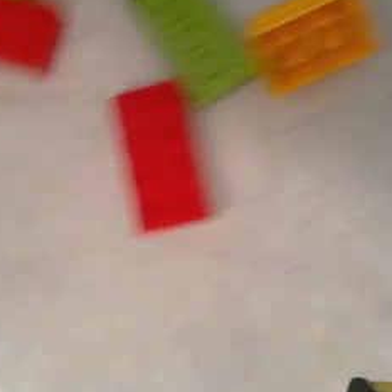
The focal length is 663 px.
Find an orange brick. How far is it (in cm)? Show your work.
Location: (314, 34)
Opposite edges: (256, 62), (368, 8)
Size in pixels = √((368 − 256)² + (62 − 8)²) = 124 px
Real size ≈ 5.0 cm
Depth = focal length × real size ÷ size in pixels = 663 × 5.0 ÷ 124 = 26.7 cm
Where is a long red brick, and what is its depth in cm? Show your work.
Location: (162, 155)
Opposite edges: (146, 87), (177, 226)
Size in pixels = √((177 − 146)² + (226 − 87)²) = 142 px
Real size ≈ 6.3 cm
Depth = focal length × real size ÷ size in pixels = 663 × 6.3 ÷ 142 = 29.4 cm
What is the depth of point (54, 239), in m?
0.311
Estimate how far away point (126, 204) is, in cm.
30.6
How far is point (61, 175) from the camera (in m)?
0.315
